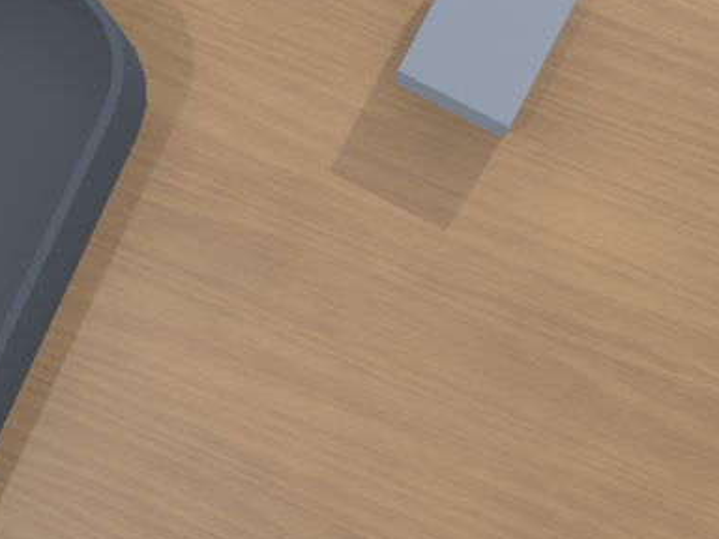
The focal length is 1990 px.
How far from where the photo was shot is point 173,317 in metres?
0.814

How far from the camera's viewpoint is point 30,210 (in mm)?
812

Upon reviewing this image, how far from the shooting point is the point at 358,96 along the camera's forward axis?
818 millimetres

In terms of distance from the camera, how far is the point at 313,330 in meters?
0.814

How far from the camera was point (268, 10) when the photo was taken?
0.819m

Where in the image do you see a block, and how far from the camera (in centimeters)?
(487, 32), 78.2 centimeters

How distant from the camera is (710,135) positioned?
81.8 centimetres
